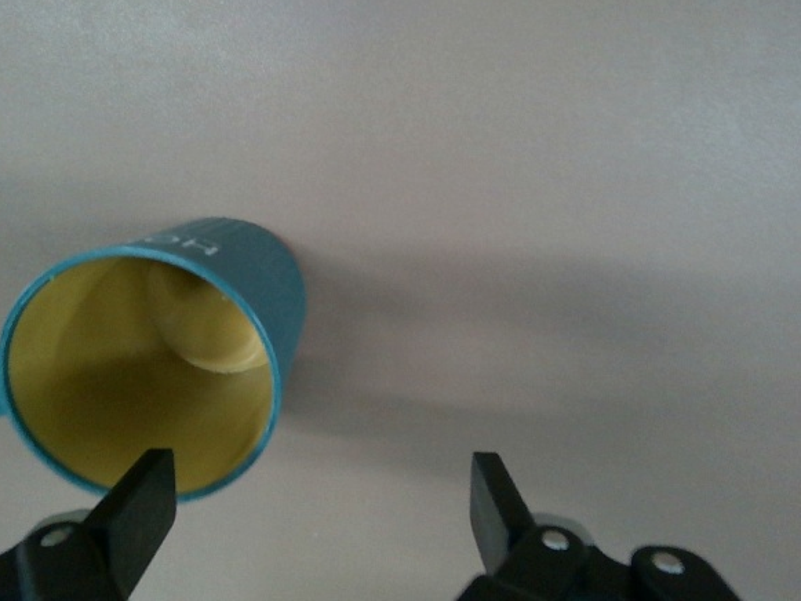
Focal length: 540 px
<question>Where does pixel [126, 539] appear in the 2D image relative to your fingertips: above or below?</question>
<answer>below</answer>
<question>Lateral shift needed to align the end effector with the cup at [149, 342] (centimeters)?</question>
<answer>left by 8.7 centimeters</answer>
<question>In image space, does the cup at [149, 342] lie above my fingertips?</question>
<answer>yes</answer>
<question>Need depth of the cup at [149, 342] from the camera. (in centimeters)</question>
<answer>24.5 centimeters</answer>
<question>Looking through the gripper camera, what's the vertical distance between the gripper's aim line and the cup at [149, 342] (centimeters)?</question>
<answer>up by 1.8 centimeters</answer>
